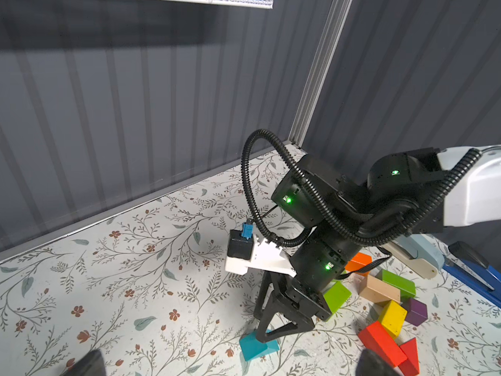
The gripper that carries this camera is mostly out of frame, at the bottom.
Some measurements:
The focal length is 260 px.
the teal block located at 253,347 left or right of hand ... right
required lateral move for the small red block located at 373,336 ... right
the small red block located at 373,336 approach depth from the jaw tips ... 21.4 cm
